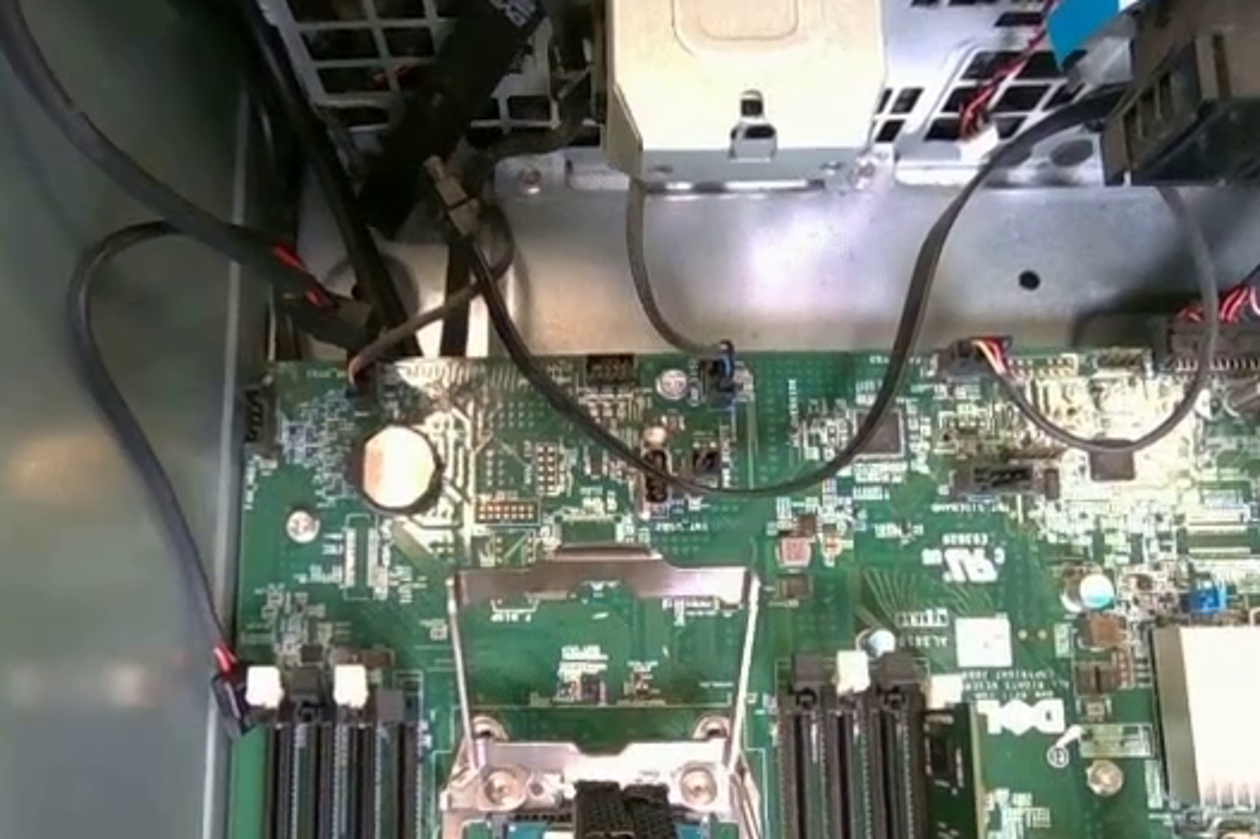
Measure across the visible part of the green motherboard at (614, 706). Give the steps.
Actual size ~ 20.8 cm
Edges: (300, 706), (1199, 706)
Size in pixels = 1199 - 300 = 899 px
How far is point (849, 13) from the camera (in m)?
0.165
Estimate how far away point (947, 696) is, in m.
0.207
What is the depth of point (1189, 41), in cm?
17.8
